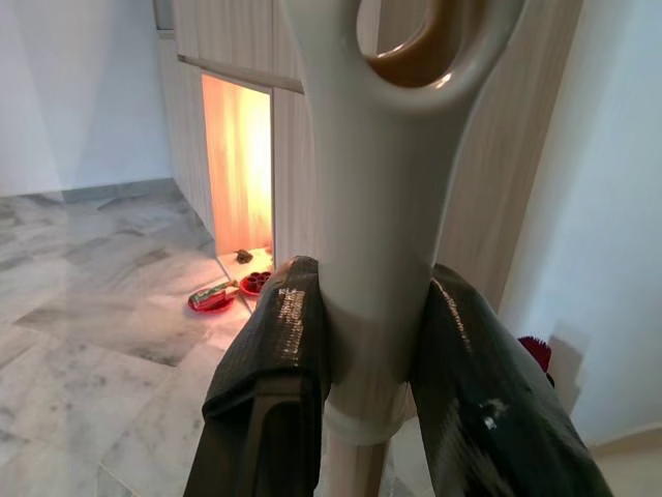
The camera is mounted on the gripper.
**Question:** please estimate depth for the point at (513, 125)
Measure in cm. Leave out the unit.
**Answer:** 84.4

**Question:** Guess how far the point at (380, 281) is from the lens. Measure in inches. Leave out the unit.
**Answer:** 2.7

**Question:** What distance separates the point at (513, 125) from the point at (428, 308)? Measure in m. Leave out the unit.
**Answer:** 0.880

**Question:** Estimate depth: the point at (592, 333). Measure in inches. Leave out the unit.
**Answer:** 35.0

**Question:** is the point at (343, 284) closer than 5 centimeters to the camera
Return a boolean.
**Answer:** false

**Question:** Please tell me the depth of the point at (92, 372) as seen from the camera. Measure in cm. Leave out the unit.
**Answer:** 120.8

